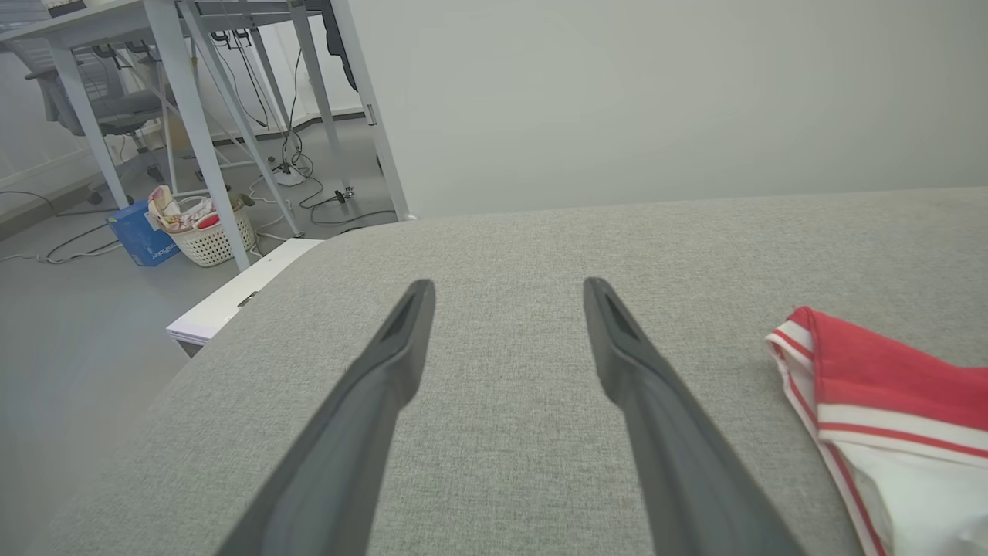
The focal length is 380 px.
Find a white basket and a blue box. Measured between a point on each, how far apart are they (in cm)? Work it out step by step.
White basket: pixel (205, 232), depth ≈ 123.7 cm
Blue box: pixel (143, 235), depth ≈ 132.5 cm
Offset in the image plane ≈ 31.3 cm
Depth offset = 132.5 − 123.7 = 8.8 cm
Total distance = √(offset in the image plane² + depth offset²) = √(31.3² + 8.8²) = 32.5 cm
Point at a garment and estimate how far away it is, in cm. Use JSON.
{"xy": [871, 386], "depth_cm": 17.1}
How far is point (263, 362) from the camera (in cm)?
29.8
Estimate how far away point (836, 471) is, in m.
0.17
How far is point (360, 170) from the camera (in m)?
1.93
